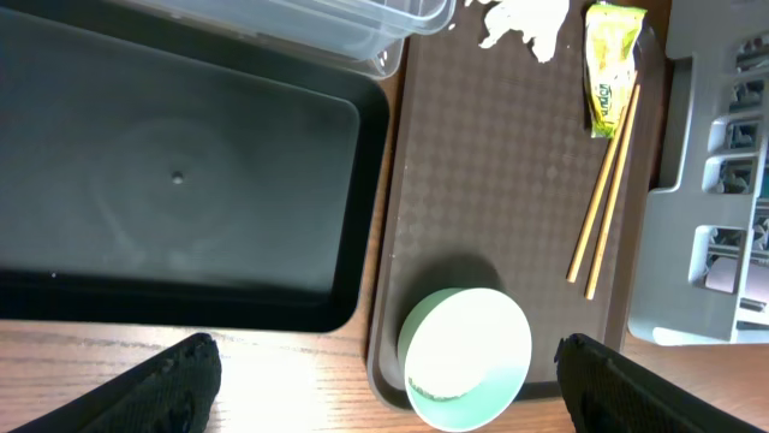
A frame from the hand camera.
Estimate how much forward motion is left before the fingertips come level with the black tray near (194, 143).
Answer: about 19.7 centimeters
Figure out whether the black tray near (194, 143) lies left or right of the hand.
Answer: left
